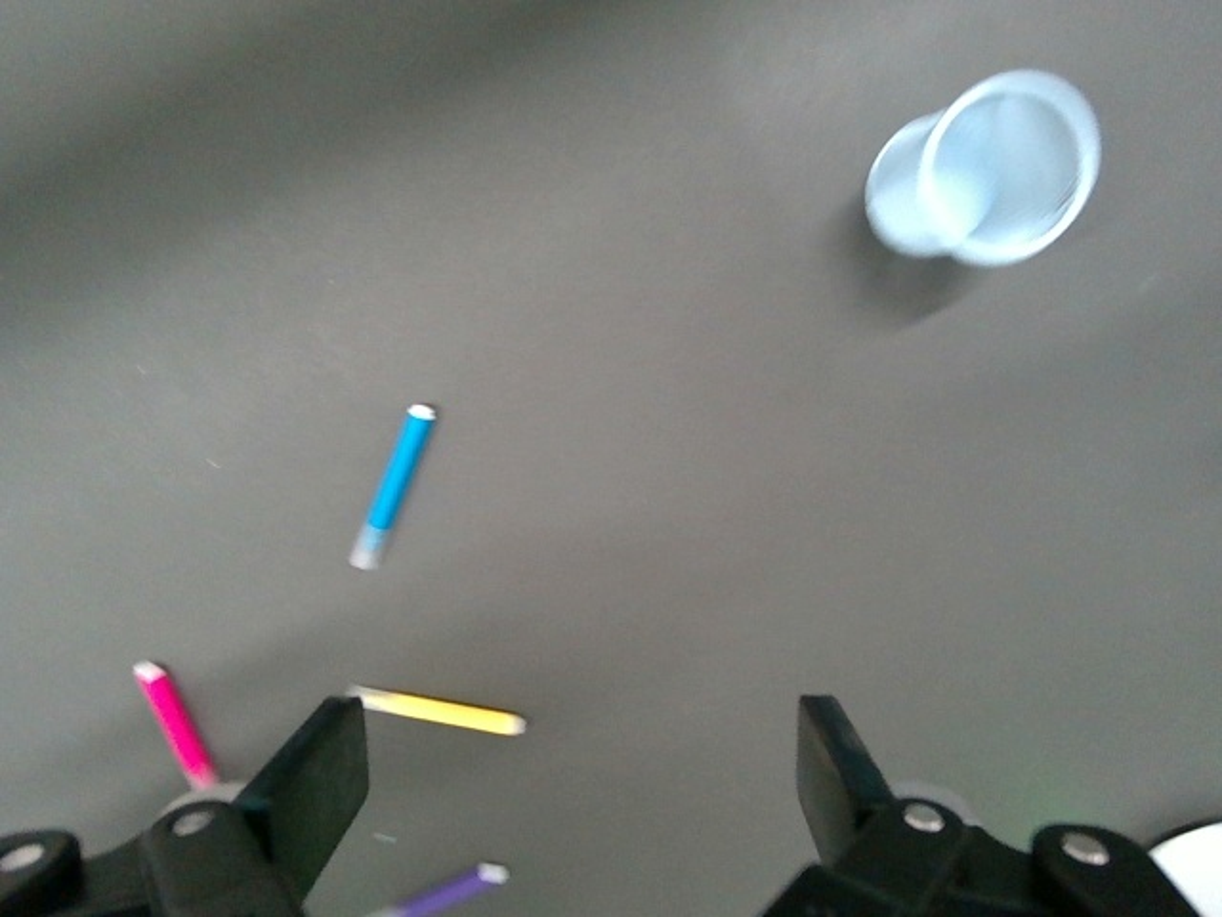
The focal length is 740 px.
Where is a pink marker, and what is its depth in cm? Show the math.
Location: (159, 688)
Endpoints: (145, 662), (208, 787)
Size in the image = √((208 - 145)² + (787 - 662)²) = 140 px
Actual size ≈ 11.9 cm
Depth = focal length × actual size / size in the image = 740 × 11.9 / 140 = 62.9 cm
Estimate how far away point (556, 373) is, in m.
0.518
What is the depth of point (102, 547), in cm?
56.5
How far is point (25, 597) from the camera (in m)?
0.578
